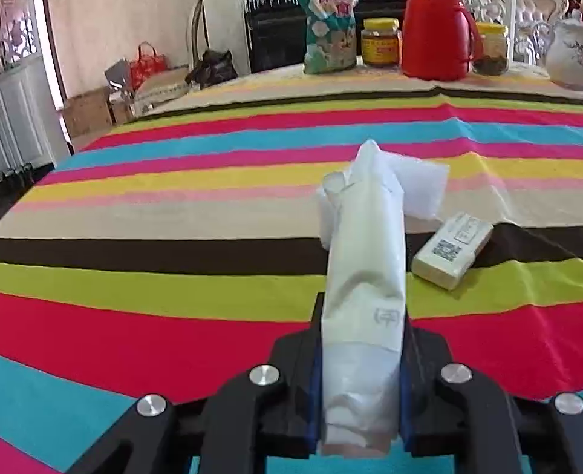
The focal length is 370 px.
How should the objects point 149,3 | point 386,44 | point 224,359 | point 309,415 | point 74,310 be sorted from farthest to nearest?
point 149,3 > point 386,44 > point 74,310 > point 224,359 > point 309,415

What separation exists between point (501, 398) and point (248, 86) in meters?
0.742

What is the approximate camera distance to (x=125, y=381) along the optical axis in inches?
8.09

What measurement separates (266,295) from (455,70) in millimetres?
585

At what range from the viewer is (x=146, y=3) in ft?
10.047

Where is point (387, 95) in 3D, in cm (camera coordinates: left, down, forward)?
(-15.0, -22.8, 55.7)

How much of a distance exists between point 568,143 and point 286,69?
24.91 inches

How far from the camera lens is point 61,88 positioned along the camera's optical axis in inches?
133.23

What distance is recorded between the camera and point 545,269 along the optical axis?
0.722ft

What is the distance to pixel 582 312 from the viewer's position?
18.3 cm

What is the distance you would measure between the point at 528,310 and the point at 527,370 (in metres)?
0.047

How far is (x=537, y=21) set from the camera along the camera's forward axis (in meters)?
2.204

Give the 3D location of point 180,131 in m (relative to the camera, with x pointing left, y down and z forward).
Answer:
(0.179, -0.161, 0.552)

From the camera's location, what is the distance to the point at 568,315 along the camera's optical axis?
0.184 meters

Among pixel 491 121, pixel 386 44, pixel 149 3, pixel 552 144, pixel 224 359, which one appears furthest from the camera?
pixel 149 3

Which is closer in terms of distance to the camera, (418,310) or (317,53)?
(418,310)

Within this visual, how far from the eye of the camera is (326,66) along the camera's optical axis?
2.333 feet

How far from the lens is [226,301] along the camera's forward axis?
0.252 metres

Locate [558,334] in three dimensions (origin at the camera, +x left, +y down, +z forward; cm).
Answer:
(-15.6, 6.3, 17.7)

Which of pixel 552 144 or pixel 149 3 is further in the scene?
pixel 149 3

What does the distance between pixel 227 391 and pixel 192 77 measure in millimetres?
2514

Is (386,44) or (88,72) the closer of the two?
(386,44)

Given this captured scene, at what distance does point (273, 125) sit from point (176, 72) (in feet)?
8.595
